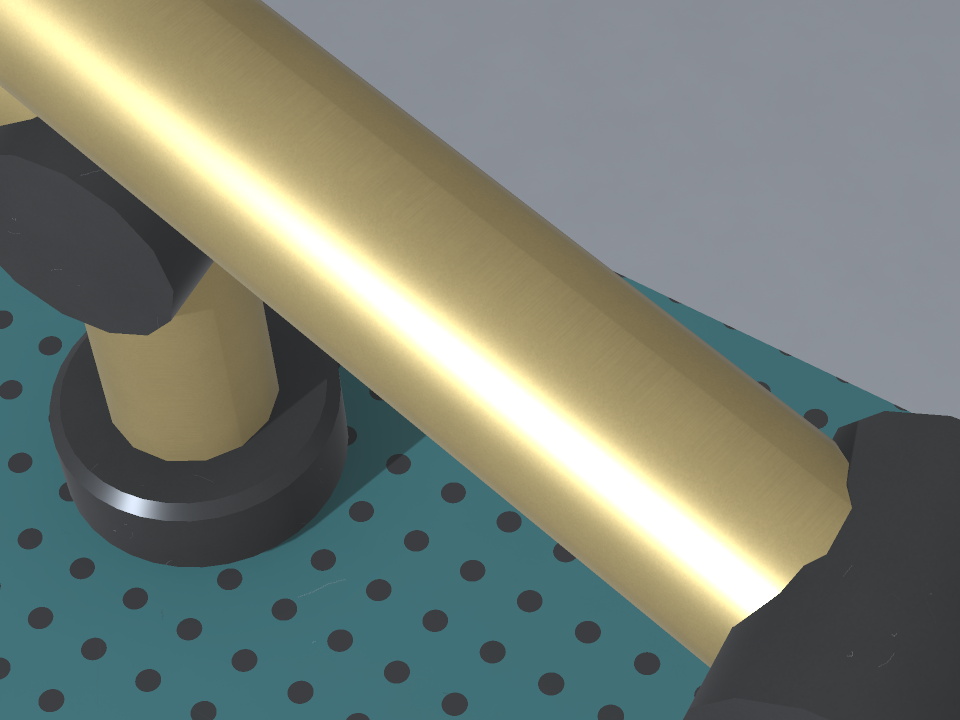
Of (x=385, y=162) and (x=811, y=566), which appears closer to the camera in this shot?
(x=811, y=566)

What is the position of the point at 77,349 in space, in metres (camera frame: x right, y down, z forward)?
(-0.129, -0.003, 0.852)

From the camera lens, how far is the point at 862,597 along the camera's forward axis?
1.731 ft

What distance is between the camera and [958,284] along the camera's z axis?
1.779 metres

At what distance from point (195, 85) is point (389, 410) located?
0.291m

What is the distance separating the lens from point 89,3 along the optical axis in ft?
1.994

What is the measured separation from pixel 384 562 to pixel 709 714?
31.6 centimetres

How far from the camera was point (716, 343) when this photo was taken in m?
0.885

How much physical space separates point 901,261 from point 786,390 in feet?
3.091

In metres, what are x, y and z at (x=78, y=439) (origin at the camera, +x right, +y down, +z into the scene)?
(-0.126, 0.025, 0.831)

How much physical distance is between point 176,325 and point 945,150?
1.164m

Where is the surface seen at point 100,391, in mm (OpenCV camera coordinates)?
(-120, 10, 842)

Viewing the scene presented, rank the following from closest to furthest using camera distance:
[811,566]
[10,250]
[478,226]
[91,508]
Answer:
[811,566] < [478,226] < [10,250] < [91,508]

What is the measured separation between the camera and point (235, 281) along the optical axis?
772 mm

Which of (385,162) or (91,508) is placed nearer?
(385,162)

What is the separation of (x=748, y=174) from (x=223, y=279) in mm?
1114

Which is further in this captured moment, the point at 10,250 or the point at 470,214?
the point at 10,250

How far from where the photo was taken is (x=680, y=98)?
1.888m

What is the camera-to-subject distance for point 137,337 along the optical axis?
2.535 ft

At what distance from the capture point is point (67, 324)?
902 mm

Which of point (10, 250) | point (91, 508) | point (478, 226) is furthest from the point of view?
point (91, 508)

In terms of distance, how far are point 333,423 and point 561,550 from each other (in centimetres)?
8.3

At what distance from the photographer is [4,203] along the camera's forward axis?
72.4cm
